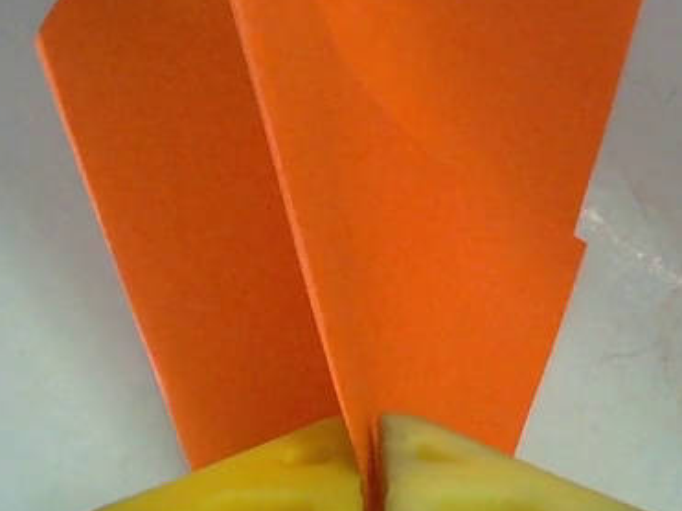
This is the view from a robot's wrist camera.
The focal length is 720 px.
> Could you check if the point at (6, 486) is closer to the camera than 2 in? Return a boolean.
false
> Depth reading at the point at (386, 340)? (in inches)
approx. 4.2 in
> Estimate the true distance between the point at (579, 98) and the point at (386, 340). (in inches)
approx. 2.3 in
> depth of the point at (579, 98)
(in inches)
approx. 4.9 in
